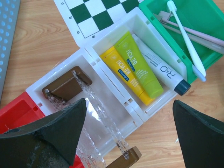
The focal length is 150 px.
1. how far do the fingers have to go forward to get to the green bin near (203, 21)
approx. 22.4 centimeters
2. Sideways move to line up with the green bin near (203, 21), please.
right: 15.4 centimeters
